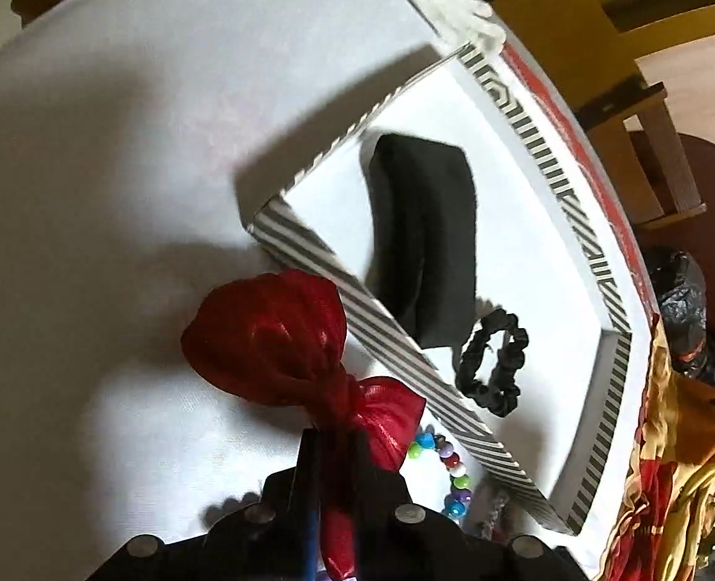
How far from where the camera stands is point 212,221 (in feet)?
0.476

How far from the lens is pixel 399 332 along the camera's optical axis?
0.144 metres

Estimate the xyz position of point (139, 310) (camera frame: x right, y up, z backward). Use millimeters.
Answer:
(-80, -5, -123)

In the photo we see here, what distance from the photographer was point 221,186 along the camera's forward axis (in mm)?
149

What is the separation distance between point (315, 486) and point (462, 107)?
0.274 meters

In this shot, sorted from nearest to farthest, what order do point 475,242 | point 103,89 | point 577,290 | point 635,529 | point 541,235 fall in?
1. point 103,89
2. point 475,242
3. point 541,235
4. point 577,290
5. point 635,529

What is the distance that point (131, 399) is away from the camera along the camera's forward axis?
4.54 inches

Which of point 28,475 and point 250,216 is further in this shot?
point 250,216

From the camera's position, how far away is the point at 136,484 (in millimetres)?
109

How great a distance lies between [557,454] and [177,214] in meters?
0.325

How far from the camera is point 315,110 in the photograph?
7.28 inches

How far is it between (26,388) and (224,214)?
0.105m

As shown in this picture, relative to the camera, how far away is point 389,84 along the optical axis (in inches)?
8.76

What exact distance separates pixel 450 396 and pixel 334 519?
0.265 feet

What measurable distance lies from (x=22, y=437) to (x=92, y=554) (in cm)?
5.2

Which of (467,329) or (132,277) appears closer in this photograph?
(132,277)

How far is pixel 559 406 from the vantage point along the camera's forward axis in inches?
10.86

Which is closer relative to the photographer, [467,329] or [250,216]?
[250,216]

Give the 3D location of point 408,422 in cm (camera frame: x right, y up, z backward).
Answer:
(2.0, -5.0, -13.7)

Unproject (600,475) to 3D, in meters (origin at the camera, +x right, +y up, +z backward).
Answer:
(0.215, -0.150, -0.251)

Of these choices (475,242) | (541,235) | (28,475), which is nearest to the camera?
(28,475)

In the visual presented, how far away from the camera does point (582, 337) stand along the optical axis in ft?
1.040

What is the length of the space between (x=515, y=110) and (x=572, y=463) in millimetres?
301
